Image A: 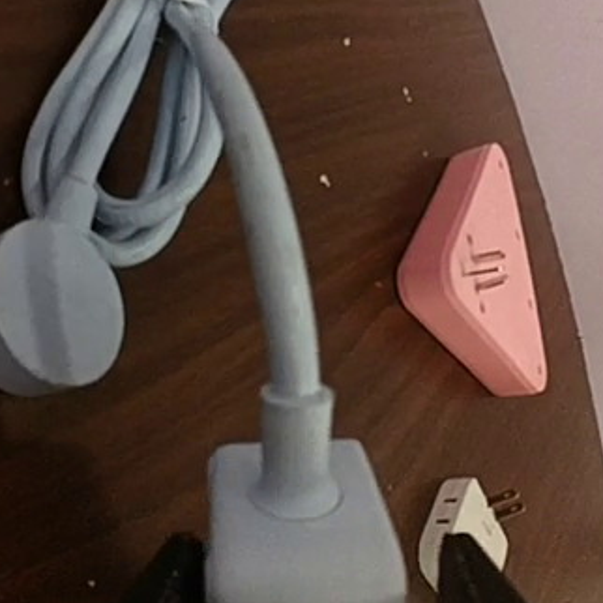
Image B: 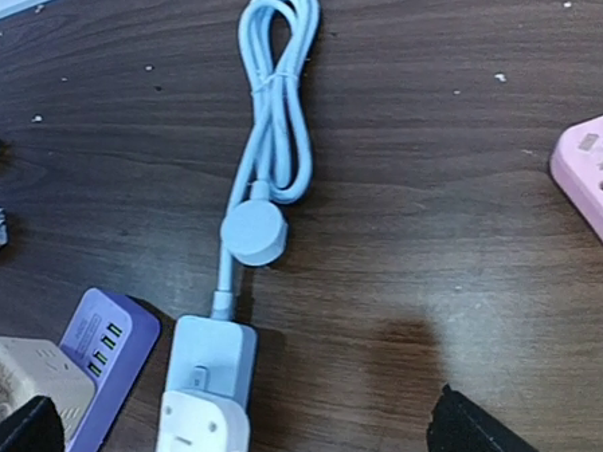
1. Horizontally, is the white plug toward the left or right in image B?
Left
